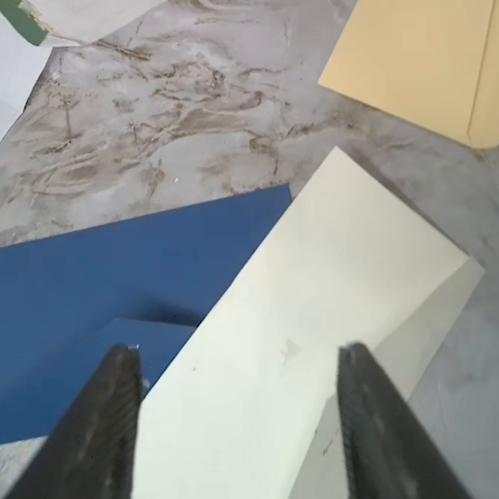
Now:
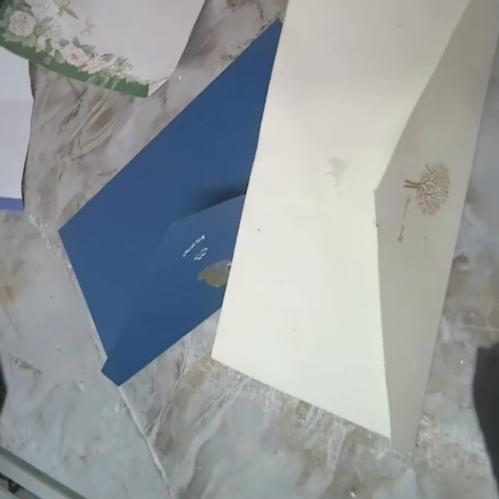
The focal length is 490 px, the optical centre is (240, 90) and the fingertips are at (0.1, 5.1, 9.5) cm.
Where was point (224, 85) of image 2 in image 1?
[216, 212]
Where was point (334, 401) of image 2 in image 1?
out of view
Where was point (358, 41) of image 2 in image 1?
[351, 247]
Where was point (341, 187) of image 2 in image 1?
[286, 369]
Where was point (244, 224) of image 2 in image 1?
[182, 356]
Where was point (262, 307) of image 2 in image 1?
[166, 448]
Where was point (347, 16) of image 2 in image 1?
[352, 221]
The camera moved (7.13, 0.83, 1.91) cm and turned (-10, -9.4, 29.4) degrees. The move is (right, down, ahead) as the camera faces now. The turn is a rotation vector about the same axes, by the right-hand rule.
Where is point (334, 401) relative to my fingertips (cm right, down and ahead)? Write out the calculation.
Match in image 1: out of view, so can't triangulate
Depth by eye ≈ 25.0 cm
Right of the camera ≈ 4.8 cm
Down from the camera ≈ 14.8 cm
From the fingertips = (right, down, depth) - fingertips = (4.8, 14.8, 25.0) - (0.1, 5.1, 9.5) = (4.7, 9.7, 15.5) cm
Would closing now pinch that exact spot? no
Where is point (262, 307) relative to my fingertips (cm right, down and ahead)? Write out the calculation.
Match in image 1: (166, 448)
Lens distortion: small, but non-square pixels can throw off triangulation
Depth by eye ≈ 27.1 cm
Right of the camera ≈ 1.2 cm
Down from the camera ≈ 11.2 cm
From the fingertips = (right, down, depth) - fingertips = (1.2, 11.2, 27.1) - (0.1, 5.1, 9.5) = (1.1, 6.1, 17.6) cm
Would closing now pinch that exact spot? no
